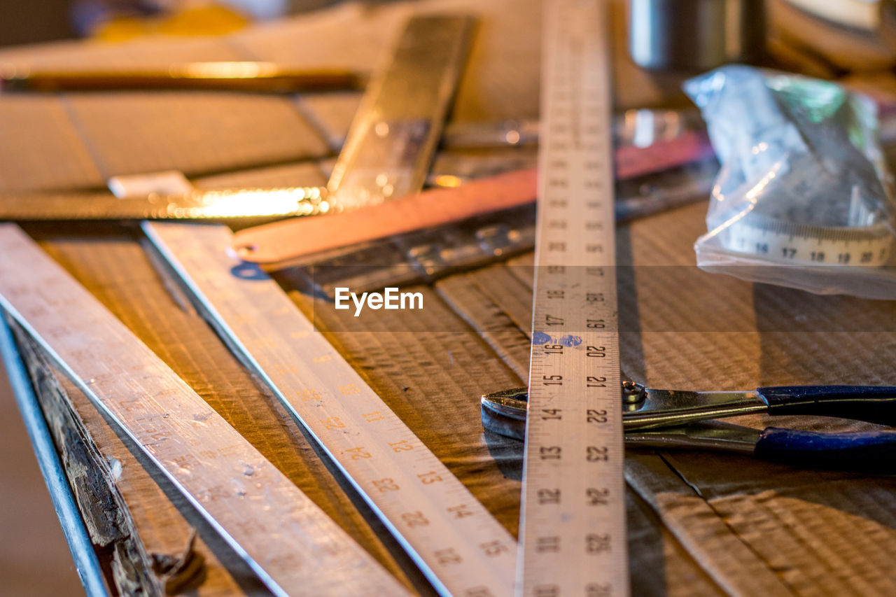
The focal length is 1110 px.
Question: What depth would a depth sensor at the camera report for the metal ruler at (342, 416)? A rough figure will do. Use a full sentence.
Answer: The camera's distance to the metal ruler at (342, 416) comes out to 20 in.

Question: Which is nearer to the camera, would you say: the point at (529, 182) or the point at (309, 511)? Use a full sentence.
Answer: The nearer to the camera, of the point at (529, 182) and the point at (309, 511), is the point at (309, 511).

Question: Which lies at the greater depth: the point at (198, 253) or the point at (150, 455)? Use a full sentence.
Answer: For the point at (198, 253) versus the point at (150, 455), the deeper object is the point at (198, 253).

